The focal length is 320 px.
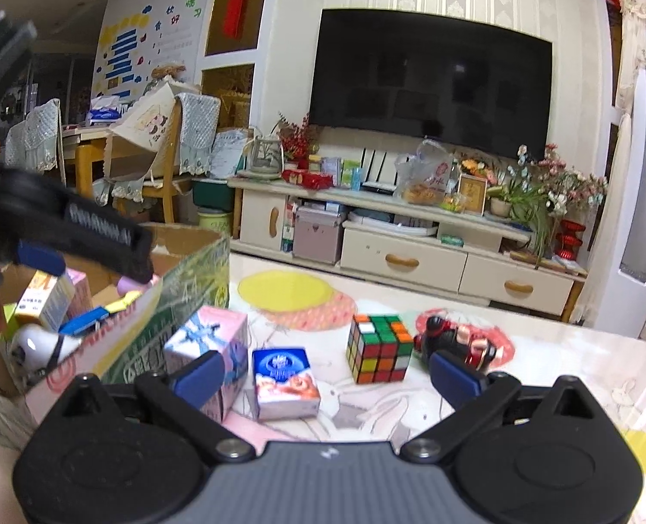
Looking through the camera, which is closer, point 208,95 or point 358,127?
point 358,127

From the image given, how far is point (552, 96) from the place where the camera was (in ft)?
3.54

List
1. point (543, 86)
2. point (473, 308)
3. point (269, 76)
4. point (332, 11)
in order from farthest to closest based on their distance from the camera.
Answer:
point (269, 76) → point (332, 11) → point (543, 86) → point (473, 308)

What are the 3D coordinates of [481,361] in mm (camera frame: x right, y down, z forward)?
(162, 100, 287)

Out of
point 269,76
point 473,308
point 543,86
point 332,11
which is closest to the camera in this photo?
point 473,308

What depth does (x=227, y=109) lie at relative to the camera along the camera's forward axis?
161.7cm

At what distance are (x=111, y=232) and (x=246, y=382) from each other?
0.20 m

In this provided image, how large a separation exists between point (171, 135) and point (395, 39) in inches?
44.91

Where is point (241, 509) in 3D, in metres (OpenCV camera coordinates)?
(-0.014, 0.041, 0.040)

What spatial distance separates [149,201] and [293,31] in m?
1.26

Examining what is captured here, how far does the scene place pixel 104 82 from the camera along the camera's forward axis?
5.907 ft

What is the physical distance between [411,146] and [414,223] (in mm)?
408

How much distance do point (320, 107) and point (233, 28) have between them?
0.76m

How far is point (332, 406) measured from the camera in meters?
0.26

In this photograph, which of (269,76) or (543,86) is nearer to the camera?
(543,86)

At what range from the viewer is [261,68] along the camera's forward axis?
1.48m

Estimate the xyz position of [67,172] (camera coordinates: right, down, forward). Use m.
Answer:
(-1.286, -0.467, 1.179)

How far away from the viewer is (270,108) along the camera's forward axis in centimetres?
154.8

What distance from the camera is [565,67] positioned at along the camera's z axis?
999mm

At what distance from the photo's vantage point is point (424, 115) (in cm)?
131.3

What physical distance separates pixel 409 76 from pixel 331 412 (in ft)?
4.85

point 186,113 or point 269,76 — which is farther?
point 269,76

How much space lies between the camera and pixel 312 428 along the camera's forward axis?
0.23 metres
